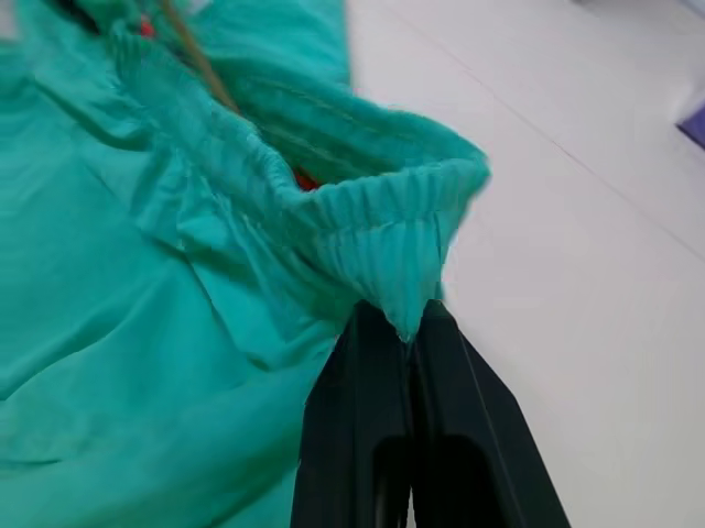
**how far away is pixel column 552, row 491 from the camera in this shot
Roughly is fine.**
56 mm

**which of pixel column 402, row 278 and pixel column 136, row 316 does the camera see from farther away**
pixel column 136, row 316

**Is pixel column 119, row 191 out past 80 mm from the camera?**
yes

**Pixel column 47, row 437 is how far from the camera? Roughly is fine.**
144 mm

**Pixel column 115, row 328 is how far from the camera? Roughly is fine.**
166 mm

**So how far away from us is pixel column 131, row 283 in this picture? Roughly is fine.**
176 mm

